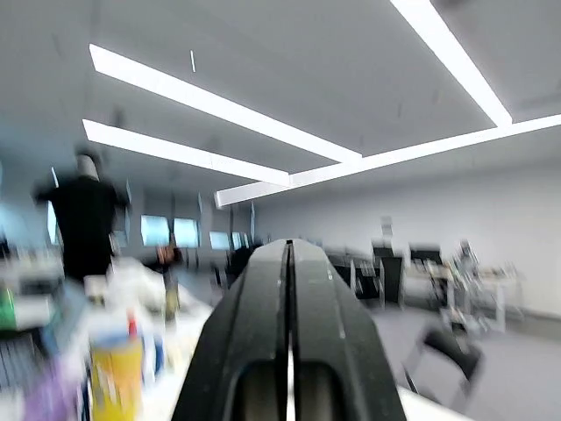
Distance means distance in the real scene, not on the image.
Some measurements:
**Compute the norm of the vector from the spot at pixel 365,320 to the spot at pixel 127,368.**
Around 22 in, point to point.

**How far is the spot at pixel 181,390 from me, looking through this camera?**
That's 2 in.

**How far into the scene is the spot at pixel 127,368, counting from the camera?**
Around 19 in.

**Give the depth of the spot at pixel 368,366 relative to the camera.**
Depth: 2 in.

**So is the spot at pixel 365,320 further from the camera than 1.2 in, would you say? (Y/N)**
Y

